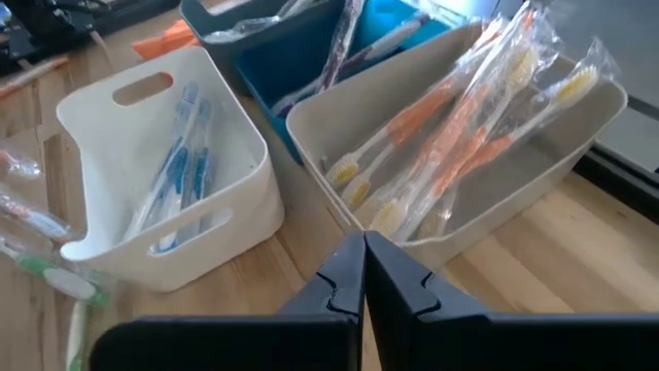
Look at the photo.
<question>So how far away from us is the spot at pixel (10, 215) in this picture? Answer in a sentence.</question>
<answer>Seen from the camera, the spot at pixel (10, 215) lies at a depth of 12.3 in.</answer>
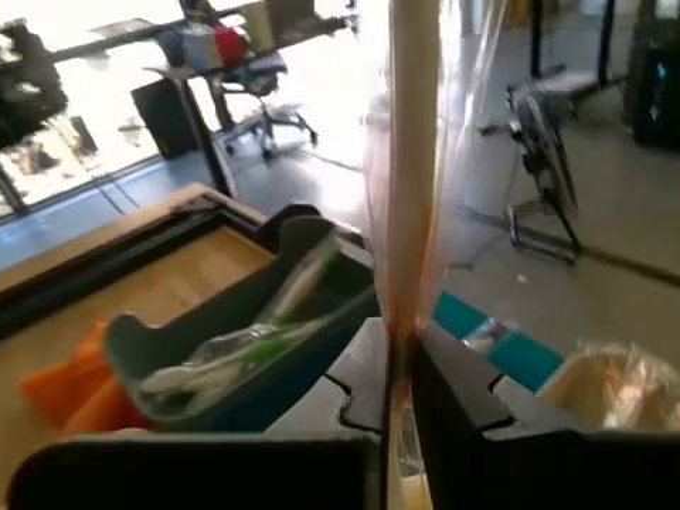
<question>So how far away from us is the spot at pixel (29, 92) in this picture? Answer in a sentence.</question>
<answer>Seen from the camera, the spot at pixel (29, 92) lies at a depth of 11.3 in.</answer>
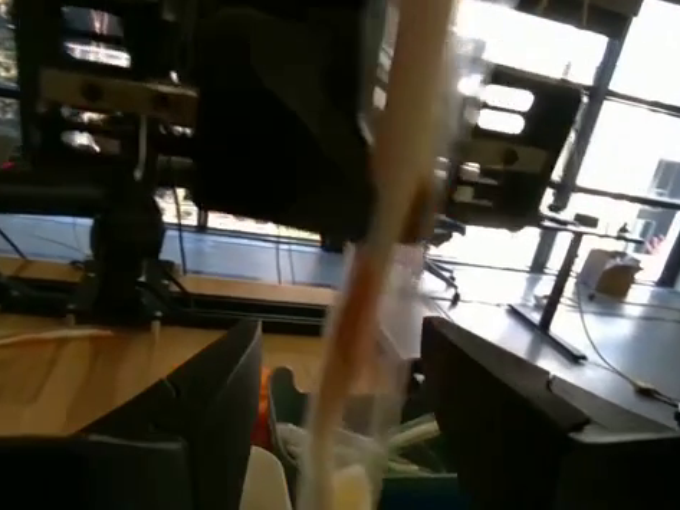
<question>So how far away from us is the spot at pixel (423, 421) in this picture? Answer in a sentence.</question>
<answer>Seen from the camera, the spot at pixel (423, 421) lies at a depth of 17.5 in.</answer>
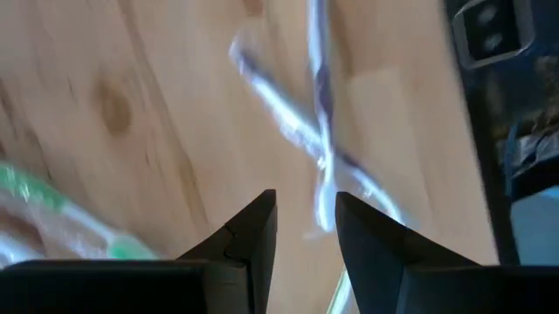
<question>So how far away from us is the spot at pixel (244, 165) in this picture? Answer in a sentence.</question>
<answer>Seen from the camera, the spot at pixel (244, 165) lies at a depth of 7.6 in.</answer>
